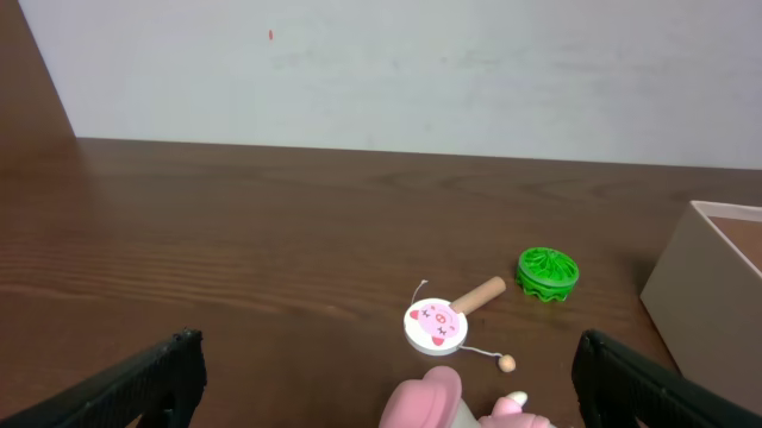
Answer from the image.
**Would you say the wooden handle near (x=491, y=289) is farther from the viewer than the pink toy near (x=424, y=406), or closer to the viewer?
a) farther
b) closer**
a

**Tell me: which way should the gripper move sideways to line up with the wooden handle near (x=491, y=289), left or right?
a) left
b) right**
b

**Is the pink toy near (x=424, y=406) placed to the right of the hand?
a) Yes
b) No**
a

